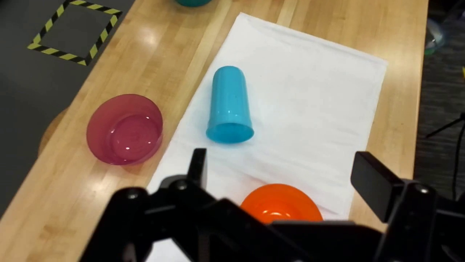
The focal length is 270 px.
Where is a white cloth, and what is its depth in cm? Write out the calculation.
Position in the image: (312, 83)
Edges: (190, 101), (366, 146)
Apparent size = sqrt((366 - 190)^2 + (146 - 101)^2) = 182 px
True size ≈ 31.8 cm
Distance = focal length * true size / apparent size = 270 * 31.8 / 182 = 47.2 cm
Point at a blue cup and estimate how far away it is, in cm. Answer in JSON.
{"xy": [230, 102], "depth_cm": 41.7}
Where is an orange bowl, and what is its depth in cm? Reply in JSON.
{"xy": [282, 200], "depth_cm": 38.8}
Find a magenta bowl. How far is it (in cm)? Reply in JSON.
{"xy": [125, 131], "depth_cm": 48.3}
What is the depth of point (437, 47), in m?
1.724
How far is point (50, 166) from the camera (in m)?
0.471
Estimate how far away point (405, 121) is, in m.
0.473
